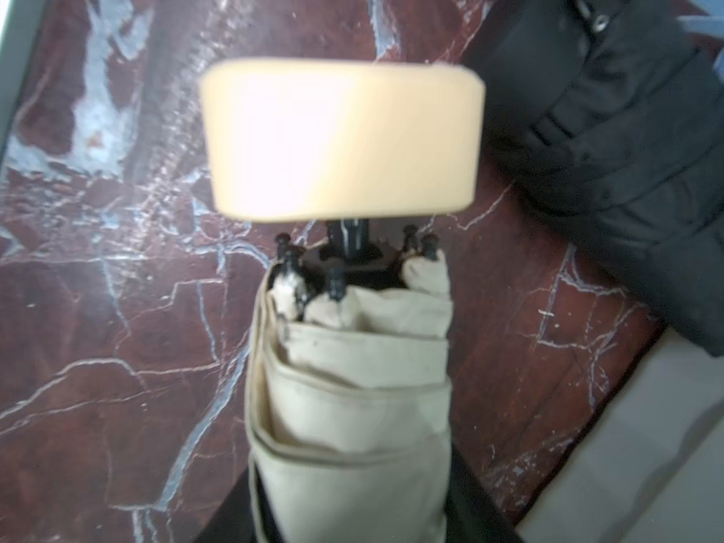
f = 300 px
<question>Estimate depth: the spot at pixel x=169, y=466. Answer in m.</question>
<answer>Approximately 0.136 m.</answer>
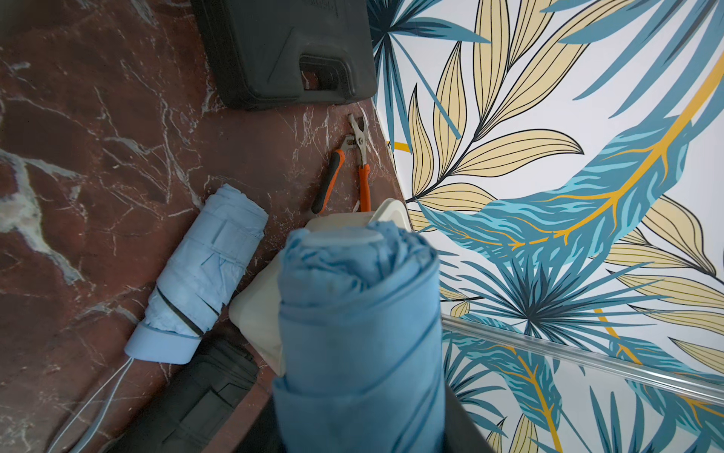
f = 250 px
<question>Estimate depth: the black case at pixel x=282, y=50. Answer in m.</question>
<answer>Approximately 0.257 m.</answer>
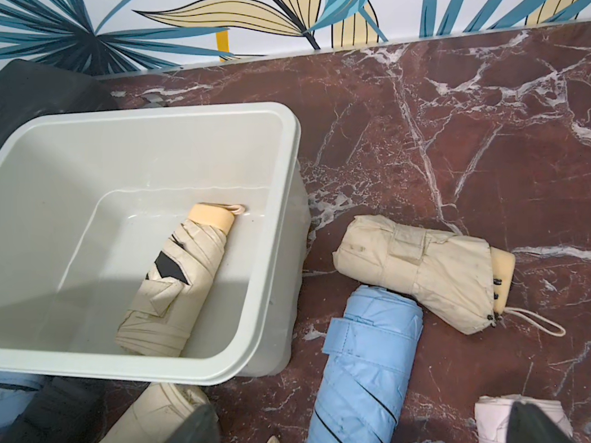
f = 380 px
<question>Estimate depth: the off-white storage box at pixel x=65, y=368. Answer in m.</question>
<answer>Approximately 0.282 m.</answer>
